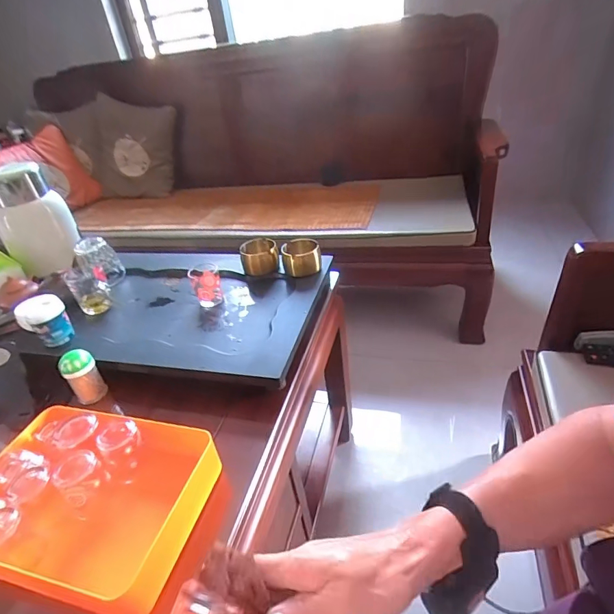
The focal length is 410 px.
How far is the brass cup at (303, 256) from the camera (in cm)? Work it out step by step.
Opposite edges: (281, 257), (321, 257)
Physical size: about 8.2 cm
Size in the image = 321 - 281 = 40 px
Distance = focal length * physical size / size in the image = 410 * 8.2 / 40 = 84.0 cm
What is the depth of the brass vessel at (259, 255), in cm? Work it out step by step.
Opposite edges: (240, 257), (278, 257)
Physical size: about 8.1 cm
Size in the image = 278 - 240 = 38 px
Distance = focal length * physical size / size in the image = 410 * 8.1 / 38 = 87.4 cm
